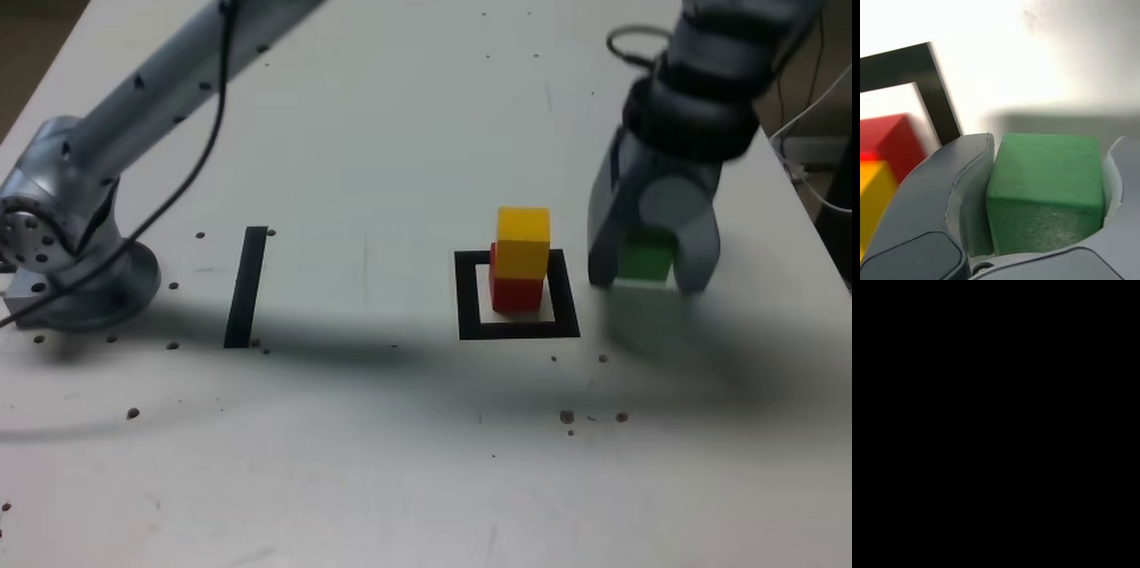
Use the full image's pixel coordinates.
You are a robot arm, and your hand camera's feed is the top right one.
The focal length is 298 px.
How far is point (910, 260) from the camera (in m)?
0.070
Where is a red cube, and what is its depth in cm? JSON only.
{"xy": [876, 142], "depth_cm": 14.9}
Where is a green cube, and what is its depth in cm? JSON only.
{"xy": [1046, 190], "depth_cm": 10.5}
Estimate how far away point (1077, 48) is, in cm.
13.3
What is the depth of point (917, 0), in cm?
13.3
